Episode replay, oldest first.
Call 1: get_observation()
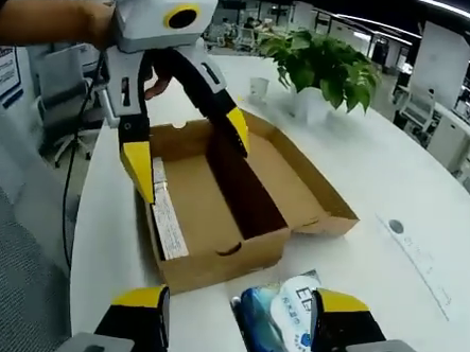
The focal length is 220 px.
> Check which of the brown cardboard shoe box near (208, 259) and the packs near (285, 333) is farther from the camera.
brown cardboard shoe box
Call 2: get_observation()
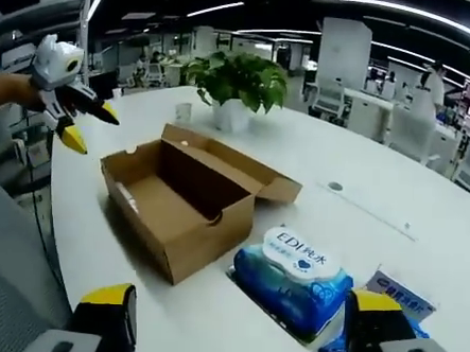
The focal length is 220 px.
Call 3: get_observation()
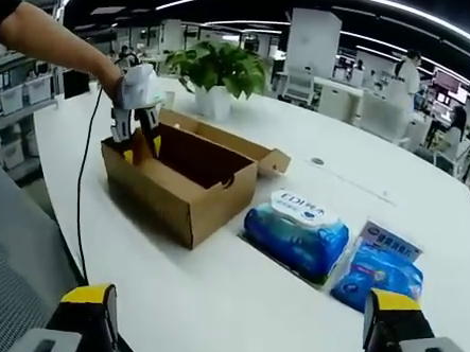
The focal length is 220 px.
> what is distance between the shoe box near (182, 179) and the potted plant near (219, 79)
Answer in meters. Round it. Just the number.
0.44
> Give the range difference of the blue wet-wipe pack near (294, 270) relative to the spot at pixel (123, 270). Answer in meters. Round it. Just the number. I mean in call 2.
-0.05
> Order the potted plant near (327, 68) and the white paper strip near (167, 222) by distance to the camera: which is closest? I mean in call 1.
white paper strip
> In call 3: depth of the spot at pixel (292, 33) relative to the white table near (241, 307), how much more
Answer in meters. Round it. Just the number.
4.52
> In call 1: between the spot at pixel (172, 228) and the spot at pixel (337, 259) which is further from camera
spot at pixel (337, 259)
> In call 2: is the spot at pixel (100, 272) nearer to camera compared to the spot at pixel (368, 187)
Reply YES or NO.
YES
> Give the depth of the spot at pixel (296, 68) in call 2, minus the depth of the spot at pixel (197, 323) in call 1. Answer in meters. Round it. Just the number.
5.21
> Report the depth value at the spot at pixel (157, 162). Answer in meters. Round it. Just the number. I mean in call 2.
0.51
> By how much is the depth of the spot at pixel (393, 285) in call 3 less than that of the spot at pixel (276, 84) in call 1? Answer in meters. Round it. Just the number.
0.81
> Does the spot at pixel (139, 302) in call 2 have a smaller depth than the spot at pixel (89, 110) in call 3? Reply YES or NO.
YES
